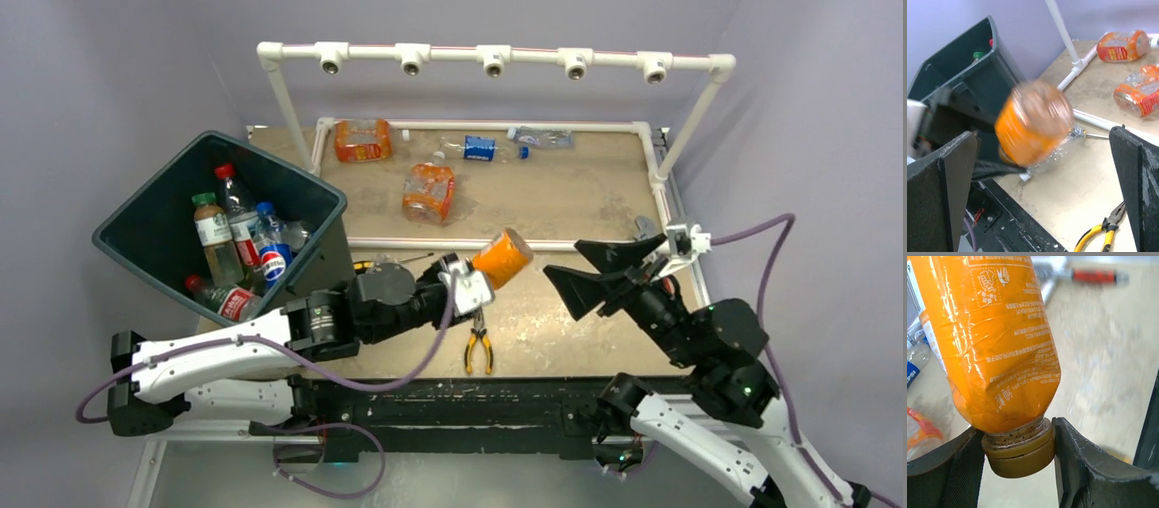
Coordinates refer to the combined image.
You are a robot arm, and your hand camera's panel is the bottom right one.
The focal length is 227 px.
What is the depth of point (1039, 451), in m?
0.112
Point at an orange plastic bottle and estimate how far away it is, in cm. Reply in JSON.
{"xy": [988, 334], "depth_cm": 9.6}
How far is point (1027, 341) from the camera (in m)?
0.104
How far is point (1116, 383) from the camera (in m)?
0.439
